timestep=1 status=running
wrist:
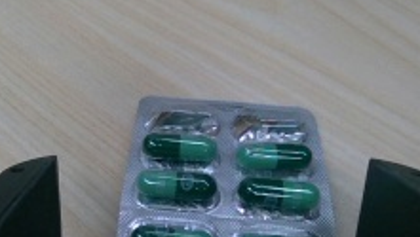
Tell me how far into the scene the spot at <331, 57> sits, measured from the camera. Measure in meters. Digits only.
0.148
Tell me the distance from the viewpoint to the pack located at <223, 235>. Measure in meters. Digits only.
0.103
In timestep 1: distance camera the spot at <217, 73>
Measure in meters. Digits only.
0.141
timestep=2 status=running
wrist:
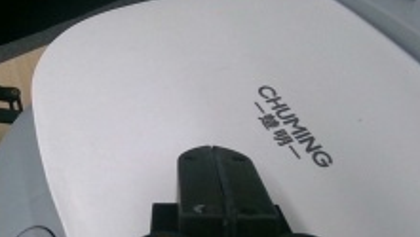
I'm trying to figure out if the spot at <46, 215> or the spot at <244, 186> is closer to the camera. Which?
spot at <244, 186>
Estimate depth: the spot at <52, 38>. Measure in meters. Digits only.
1.428
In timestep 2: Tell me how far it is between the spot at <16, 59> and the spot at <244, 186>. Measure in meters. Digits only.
0.533
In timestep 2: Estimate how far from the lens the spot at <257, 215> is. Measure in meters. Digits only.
0.077
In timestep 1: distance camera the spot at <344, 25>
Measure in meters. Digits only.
0.156
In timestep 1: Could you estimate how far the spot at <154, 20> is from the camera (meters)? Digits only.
0.150
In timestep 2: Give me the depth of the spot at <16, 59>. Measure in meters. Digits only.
0.540
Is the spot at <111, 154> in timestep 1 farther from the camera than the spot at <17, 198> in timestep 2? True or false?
false
